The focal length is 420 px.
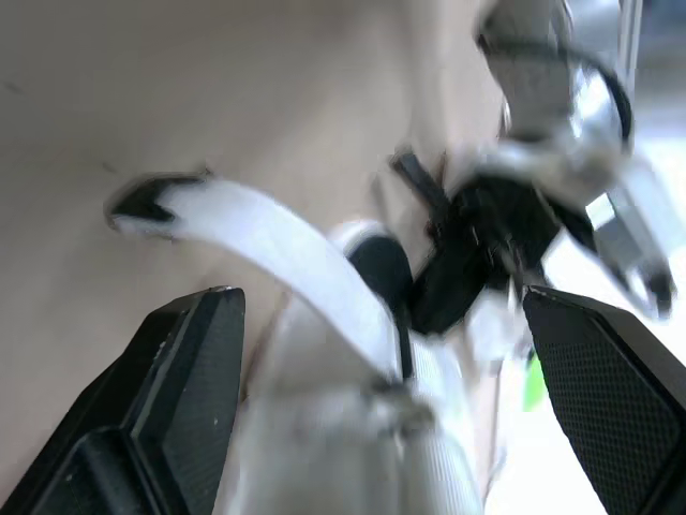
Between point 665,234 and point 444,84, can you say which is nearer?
point 665,234

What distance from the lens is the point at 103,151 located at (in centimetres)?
9.7

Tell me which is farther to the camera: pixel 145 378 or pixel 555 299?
pixel 555 299

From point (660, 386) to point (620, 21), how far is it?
0.22 m

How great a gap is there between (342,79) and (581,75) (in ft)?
0.41

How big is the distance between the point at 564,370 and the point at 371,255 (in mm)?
118

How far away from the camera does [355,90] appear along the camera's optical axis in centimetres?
20.4

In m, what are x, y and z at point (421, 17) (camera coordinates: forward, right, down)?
(0.271, 0.053, -0.158)

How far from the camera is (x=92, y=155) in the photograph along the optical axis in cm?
9.5

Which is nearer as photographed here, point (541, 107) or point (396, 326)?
point (396, 326)

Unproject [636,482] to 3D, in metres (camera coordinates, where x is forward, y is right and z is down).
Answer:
(0.064, 0.046, 0.034)

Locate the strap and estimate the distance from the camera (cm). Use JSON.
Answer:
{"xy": [280, 246], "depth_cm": 9.9}

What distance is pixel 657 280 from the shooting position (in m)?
0.16

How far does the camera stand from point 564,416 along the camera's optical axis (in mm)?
84

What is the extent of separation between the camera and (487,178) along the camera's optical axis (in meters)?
0.21

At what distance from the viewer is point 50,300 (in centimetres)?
9.1

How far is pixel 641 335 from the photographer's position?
0.231 ft

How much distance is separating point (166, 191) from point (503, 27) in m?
0.22
